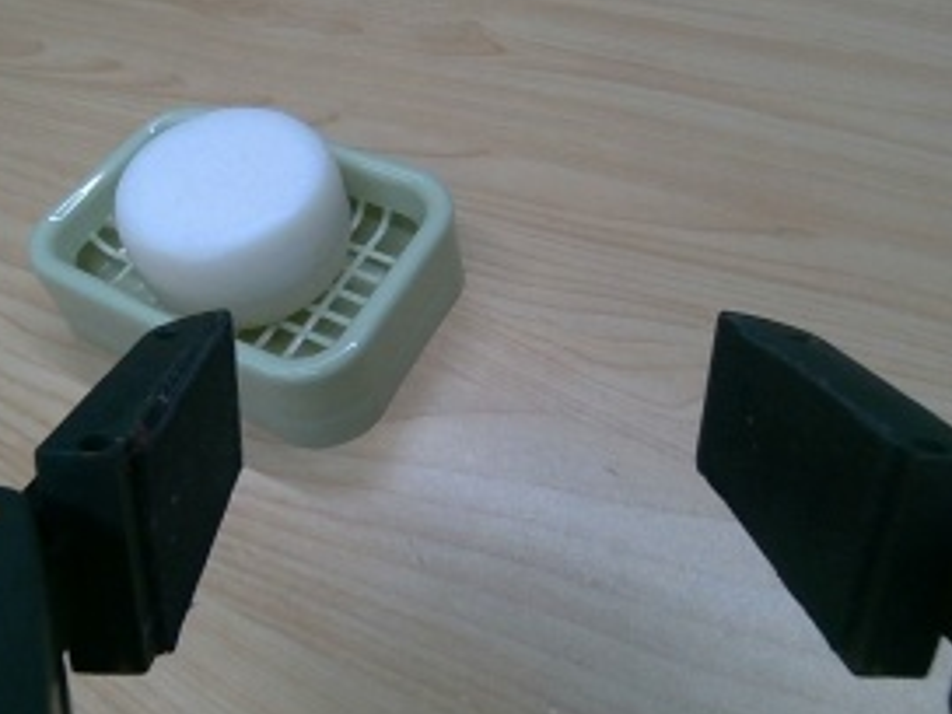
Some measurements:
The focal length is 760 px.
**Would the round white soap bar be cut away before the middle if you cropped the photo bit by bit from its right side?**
no

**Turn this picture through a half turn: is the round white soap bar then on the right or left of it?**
right

